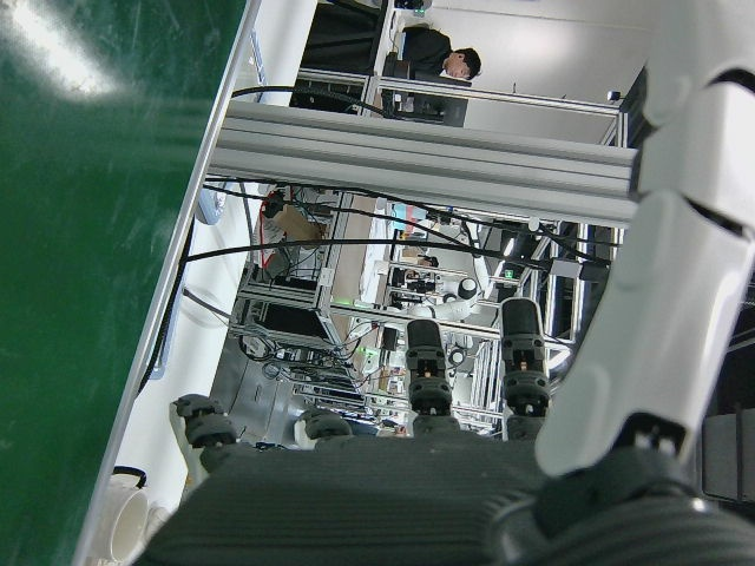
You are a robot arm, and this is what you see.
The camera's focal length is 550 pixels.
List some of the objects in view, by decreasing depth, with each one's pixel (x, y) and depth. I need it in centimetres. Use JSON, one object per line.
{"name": "white mug", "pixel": [124, 514], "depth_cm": 69.8}
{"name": "aluminum profile beam", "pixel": [428, 164], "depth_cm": 45.5}

